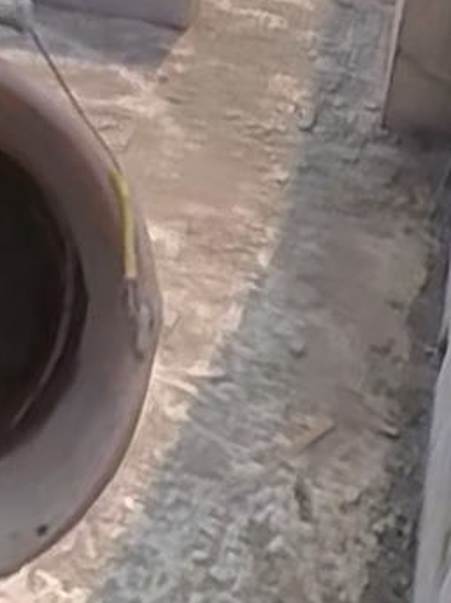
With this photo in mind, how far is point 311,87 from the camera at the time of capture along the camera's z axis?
6.044ft

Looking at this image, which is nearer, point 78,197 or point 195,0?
point 78,197

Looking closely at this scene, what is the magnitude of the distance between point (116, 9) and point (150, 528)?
2.979 ft

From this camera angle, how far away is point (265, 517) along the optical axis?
1.437m

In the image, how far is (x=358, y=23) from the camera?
1.935m

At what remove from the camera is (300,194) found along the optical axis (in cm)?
174.7

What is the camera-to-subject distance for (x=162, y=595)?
1.375 meters

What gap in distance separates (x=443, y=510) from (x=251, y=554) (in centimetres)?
28.4

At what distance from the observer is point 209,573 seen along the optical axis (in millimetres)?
1393

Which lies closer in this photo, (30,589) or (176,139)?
(30,589)

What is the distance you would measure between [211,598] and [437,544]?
314mm

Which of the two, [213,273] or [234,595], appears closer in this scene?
[234,595]

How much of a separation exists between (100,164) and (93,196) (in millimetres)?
23

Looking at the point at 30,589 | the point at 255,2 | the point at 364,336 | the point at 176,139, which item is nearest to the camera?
the point at 30,589

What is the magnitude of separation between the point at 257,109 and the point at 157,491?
67.7 centimetres

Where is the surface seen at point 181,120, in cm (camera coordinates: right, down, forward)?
(-7.1, -29.4, 179.7)

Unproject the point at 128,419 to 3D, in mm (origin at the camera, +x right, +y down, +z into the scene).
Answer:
(-52, 62, 613)

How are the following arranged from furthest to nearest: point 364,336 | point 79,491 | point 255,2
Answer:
1. point 255,2
2. point 364,336
3. point 79,491

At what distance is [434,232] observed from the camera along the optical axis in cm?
171.0

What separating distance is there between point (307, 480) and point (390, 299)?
12.36 inches

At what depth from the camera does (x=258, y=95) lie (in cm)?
183.0

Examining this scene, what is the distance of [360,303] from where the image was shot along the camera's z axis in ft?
5.363

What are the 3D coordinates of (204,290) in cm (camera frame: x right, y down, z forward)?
(-3.1, -1.6, 163.1)
